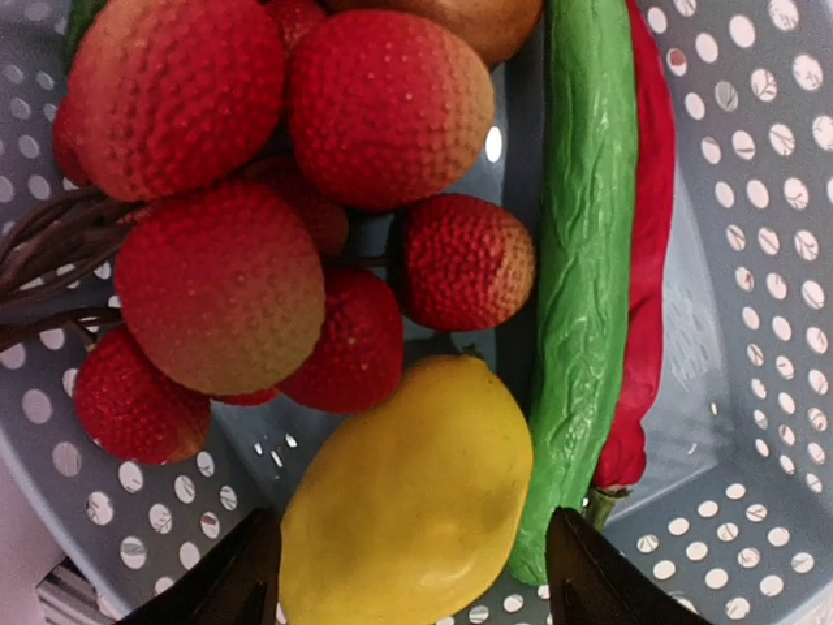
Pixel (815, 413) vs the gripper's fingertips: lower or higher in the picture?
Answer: higher
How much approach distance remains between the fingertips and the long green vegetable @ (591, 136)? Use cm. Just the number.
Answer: 4.0
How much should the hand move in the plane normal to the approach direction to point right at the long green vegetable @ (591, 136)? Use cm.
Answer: right 4.2, up 8.3
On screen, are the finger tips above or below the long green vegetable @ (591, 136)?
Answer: below
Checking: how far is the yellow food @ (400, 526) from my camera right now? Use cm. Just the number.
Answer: 9.9
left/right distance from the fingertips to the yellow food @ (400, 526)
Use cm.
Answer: left 0.3
